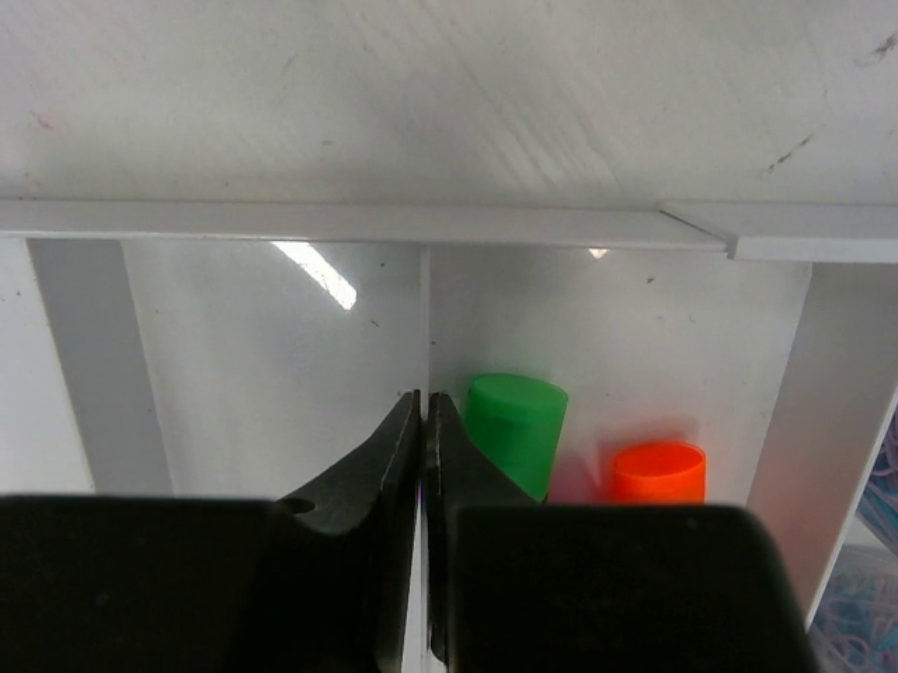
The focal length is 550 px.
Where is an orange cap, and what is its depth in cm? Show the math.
Location: (660, 470)
Edges: (612, 471), (705, 471)
Size in pixels = 705 - 612 = 93 px
True size ≈ 2.5 cm
Distance from the camera = focal length × true size / size in pixels = 550 × 2.5 / 93 = 14.8 cm
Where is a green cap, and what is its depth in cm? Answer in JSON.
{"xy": [512, 412], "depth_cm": 13.8}
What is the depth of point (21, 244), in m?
0.137
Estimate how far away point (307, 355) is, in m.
0.151
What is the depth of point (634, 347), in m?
0.151
